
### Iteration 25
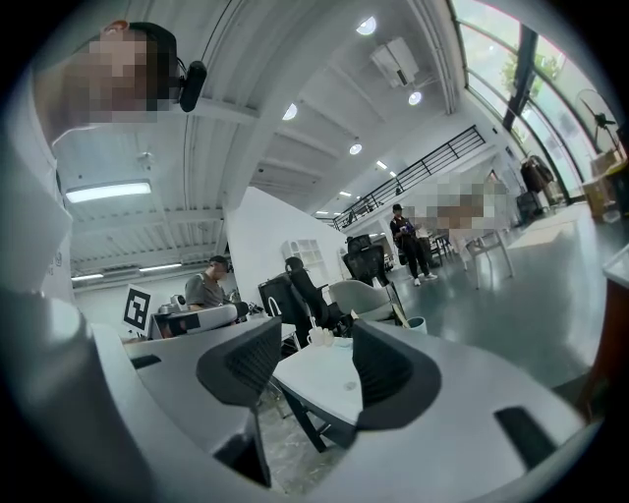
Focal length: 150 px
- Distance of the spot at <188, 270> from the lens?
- 11.8 feet

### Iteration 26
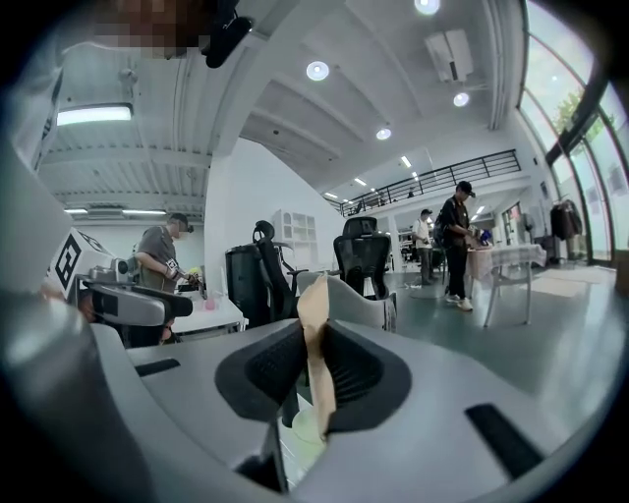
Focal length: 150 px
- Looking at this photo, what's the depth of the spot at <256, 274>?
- 4.5 feet
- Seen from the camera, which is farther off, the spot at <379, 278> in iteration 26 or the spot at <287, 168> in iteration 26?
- the spot at <287, 168> in iteration 26
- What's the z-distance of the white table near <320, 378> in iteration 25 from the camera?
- 1.5 feet
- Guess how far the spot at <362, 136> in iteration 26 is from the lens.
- 17.8 feet
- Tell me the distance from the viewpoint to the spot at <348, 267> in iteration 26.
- 4.0 feet
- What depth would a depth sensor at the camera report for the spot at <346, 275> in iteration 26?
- 4.1 feet
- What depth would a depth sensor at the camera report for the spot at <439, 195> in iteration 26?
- 12.8 feet
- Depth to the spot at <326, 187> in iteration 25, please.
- 25.1 feet
